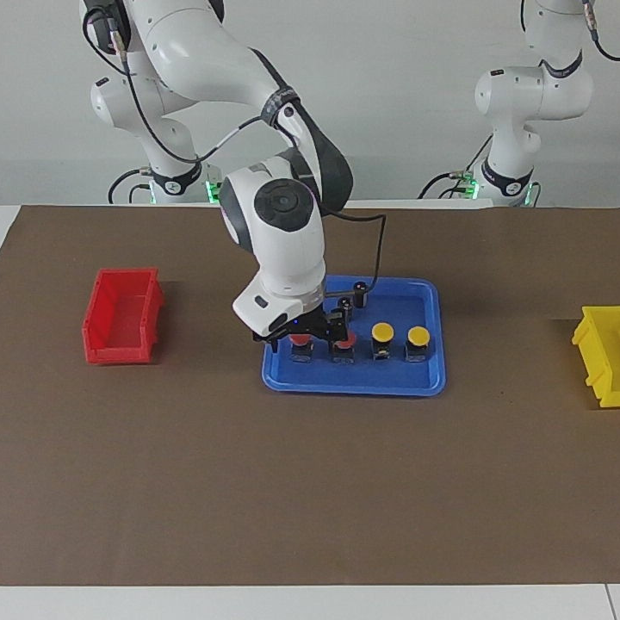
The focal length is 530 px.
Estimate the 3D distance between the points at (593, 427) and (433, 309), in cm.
35.7
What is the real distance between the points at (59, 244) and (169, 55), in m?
0.63
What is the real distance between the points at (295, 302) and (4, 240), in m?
0.83
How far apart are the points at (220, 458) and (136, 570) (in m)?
0.20
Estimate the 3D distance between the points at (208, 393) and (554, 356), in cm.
65.4
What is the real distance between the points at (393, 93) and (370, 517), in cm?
134.5
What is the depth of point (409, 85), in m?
1.69
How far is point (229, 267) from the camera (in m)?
1.14
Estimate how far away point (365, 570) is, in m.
0.79
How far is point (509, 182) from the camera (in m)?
1.30
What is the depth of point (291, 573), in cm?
78.7
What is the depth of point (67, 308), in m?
1.06
